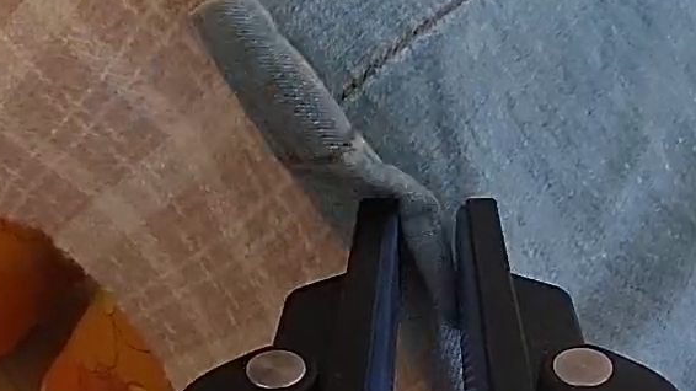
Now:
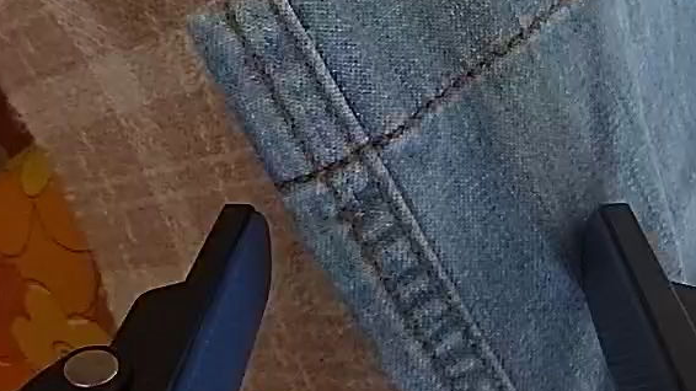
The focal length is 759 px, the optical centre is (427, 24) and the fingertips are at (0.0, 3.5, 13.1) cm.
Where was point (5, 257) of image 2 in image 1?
[108, 370]
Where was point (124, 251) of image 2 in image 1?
[170, 343]
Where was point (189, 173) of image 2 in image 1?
[187, 270]
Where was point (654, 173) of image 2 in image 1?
[555, 176]
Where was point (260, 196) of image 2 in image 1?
[239, 275]
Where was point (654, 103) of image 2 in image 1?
[562, 109]
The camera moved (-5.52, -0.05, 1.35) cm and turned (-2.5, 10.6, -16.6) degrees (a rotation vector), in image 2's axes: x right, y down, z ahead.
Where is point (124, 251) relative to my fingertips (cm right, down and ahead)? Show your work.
Same point in image 1: (170, 343)
Lens distortion: too large to triangulate
Depth ≈ 15.5 cm
Right of the camera ≈ -6.8 cm
Down from the camera ≈ 5.1 cm
From the fingertips = (right, down, depth) - fingertips = (-6.8, 5.1, 15.5) - (0.0, 3.5, 13.1) = (-6.8, 1.6, 2.4) cm
Between the fingers? no
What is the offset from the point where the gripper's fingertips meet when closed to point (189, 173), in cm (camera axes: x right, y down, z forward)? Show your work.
Same point in image 1: (187, 270)
Lens distortion: too large to triangulate
Depth ≈ 14.4 cm
Right of the camera ≈ -4.7 cm
Down from the camera ≈ 3.0 cm
From the fingertips = (right, down, depth) - fingertips = (-4.7, 3.0, 14.4) - (0.0, 3.5, 13.1) = (-4.7, -0.5, 1.3) cm
Between the fingers? maybe
